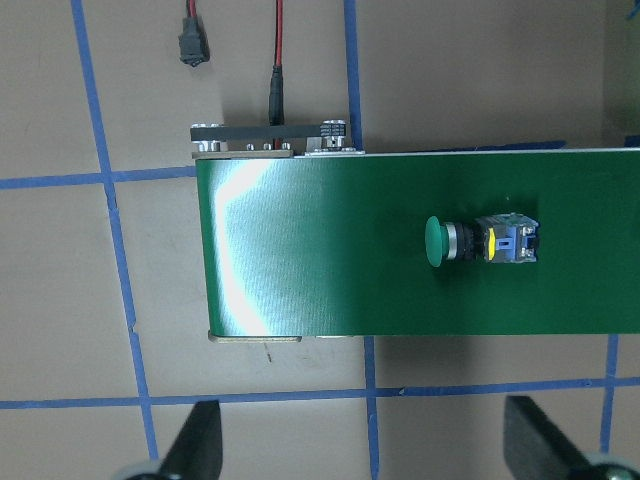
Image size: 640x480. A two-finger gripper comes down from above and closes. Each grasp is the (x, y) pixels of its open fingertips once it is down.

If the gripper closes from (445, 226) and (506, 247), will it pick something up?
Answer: No

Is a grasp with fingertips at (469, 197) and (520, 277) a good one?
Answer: Yes

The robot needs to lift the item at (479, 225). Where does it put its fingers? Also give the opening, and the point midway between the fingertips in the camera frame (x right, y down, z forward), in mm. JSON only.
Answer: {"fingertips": [[475, 268], [476, 204]], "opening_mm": 49, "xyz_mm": [117, -4, 353]}

